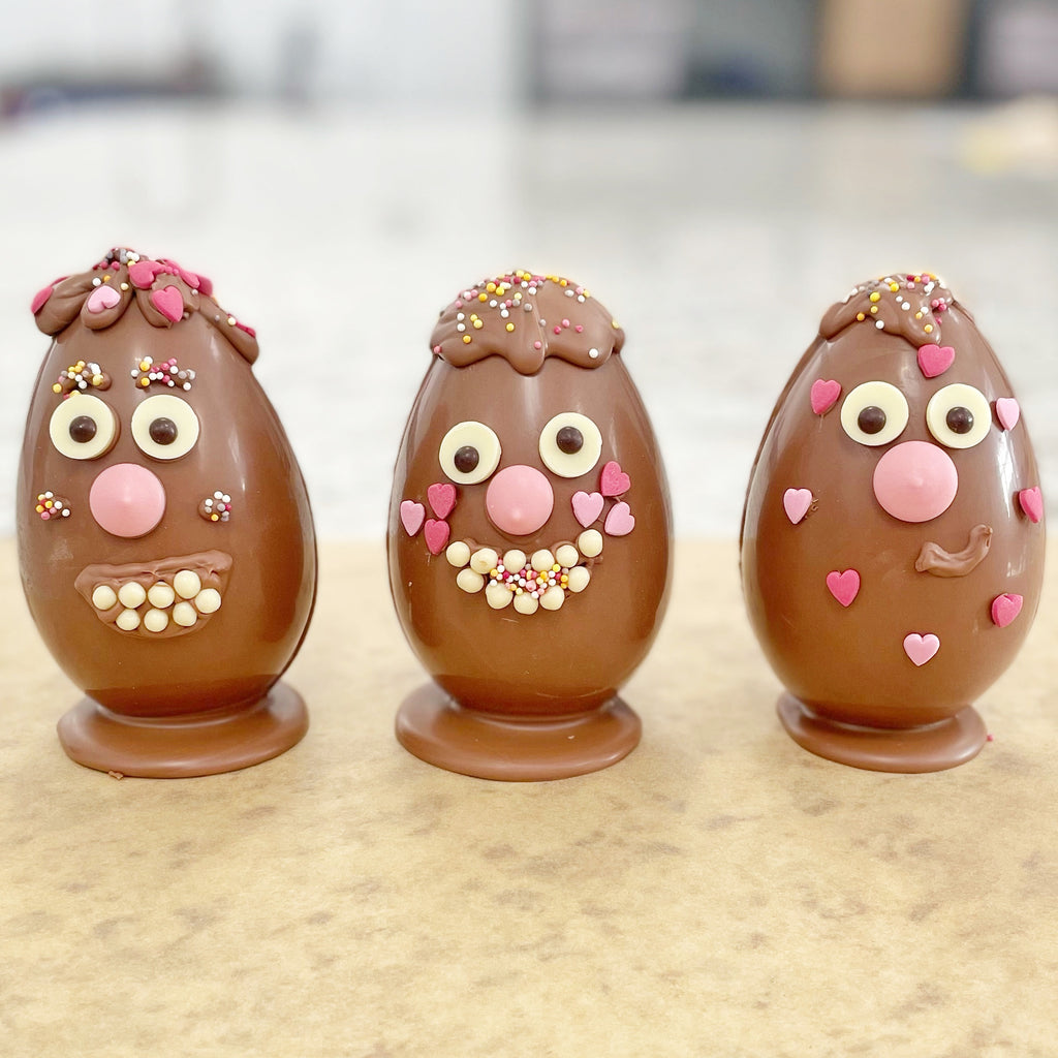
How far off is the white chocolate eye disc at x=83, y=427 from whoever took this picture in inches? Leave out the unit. 26.3
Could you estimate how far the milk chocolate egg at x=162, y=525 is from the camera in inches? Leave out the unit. 26.5
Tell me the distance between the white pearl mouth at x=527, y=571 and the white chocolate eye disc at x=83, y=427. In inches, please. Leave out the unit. 5.7
